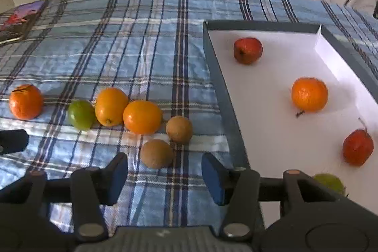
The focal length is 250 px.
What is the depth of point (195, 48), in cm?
31.6
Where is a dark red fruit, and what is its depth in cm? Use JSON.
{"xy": [247, 50], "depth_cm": 26.7}
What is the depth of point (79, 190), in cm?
7.4
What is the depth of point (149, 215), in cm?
16.5
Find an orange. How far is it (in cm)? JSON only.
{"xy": [309, 93], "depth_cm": 20.5}
